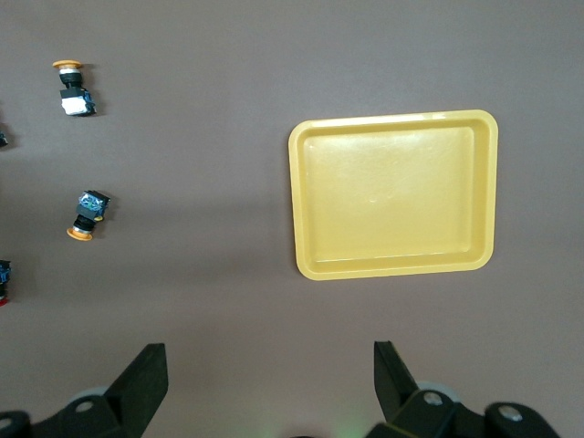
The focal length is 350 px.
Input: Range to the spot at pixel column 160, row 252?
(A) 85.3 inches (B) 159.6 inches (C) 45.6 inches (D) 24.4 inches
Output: D
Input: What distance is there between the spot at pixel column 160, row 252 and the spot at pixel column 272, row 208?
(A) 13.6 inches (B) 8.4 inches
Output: B
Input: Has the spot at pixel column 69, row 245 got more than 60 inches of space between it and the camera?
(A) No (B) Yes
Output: A
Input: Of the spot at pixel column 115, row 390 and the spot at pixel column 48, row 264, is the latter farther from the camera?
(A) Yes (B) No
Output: A
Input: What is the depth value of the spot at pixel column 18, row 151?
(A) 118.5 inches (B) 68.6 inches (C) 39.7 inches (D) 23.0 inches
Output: D
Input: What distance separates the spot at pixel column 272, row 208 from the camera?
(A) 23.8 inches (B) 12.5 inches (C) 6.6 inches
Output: A
